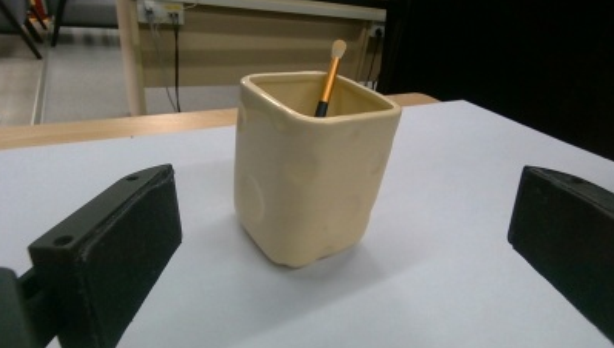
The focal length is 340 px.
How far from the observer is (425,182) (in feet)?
1.185

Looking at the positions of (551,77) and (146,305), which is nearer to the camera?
(146,305)

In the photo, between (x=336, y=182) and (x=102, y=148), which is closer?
(x=336, y=182)

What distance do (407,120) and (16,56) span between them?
3.333m

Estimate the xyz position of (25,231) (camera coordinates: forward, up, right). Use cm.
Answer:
(22.7, -3.9, -19.2)

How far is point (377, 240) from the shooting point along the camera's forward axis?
268 mm

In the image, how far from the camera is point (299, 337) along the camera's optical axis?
0.616 feet

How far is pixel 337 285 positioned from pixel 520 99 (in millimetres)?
1065

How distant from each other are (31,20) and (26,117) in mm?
2022

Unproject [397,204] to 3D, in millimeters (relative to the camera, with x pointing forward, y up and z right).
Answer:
(319, -29, 87)

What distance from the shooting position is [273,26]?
1618mm

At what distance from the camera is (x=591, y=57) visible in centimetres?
84.9

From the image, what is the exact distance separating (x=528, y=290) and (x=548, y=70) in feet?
3.123

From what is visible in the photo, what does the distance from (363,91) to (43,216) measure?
24.6cm

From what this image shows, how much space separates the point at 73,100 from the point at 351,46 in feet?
5.672

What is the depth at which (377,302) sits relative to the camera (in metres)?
0.216

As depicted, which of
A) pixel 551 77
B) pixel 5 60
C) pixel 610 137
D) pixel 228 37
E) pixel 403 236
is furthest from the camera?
pixel 5 60

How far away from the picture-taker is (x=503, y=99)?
42.07 inches

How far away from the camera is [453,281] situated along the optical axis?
241 mm

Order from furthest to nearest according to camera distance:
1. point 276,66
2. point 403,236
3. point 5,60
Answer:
1. point 5,60
2. point 276,66
3. point 403,236

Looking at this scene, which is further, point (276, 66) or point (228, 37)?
point (276, 66)

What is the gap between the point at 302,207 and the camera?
7.69 inches

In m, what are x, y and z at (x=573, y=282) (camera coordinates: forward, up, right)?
(0.074, -0.024, 0.060)
